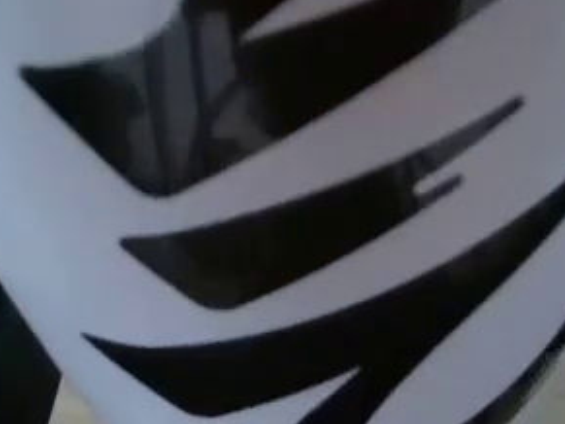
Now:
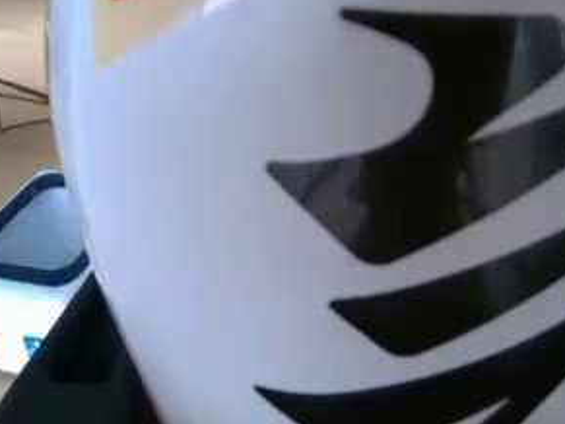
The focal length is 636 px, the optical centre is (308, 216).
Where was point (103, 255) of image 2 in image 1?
moved
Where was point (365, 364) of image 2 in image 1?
moved
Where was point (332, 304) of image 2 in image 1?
moved
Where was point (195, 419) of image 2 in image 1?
moved
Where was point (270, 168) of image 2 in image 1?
moved
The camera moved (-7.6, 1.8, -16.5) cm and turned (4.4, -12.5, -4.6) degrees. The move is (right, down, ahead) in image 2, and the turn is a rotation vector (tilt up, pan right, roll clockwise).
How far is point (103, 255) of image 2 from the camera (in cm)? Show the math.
In image 1: it moved, so can't triangulate
Depth ≈ 6.9 cm
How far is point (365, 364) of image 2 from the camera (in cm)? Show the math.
In image 1: it moved, so can't triangulate
Depth ≈ 6.4 cm
